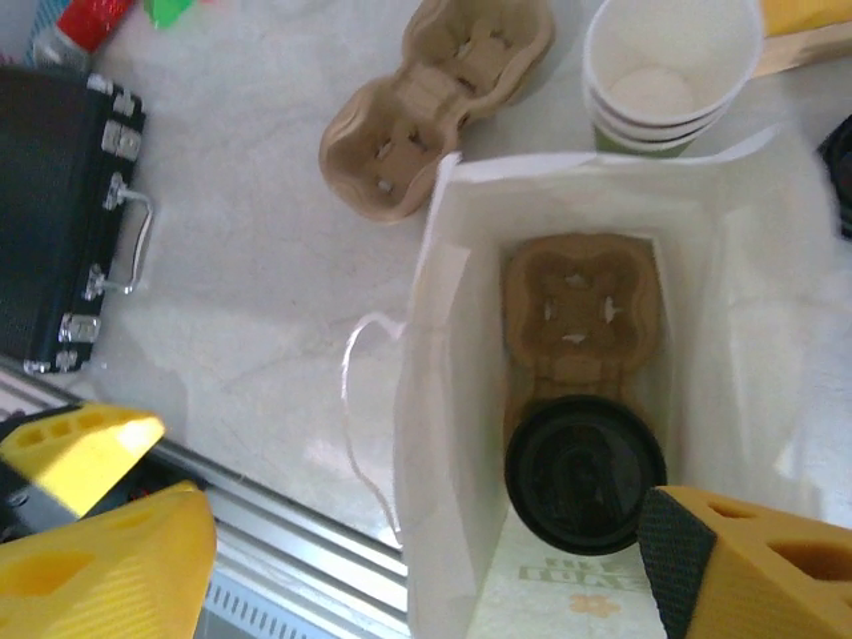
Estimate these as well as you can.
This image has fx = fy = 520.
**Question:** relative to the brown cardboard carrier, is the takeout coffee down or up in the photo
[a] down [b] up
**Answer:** [a]

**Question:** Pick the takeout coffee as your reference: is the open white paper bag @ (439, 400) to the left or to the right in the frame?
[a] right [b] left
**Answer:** [b]

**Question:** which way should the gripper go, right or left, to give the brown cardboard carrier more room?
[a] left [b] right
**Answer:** [a]

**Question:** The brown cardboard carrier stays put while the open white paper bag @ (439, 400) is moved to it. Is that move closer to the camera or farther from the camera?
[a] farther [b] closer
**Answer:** [a]

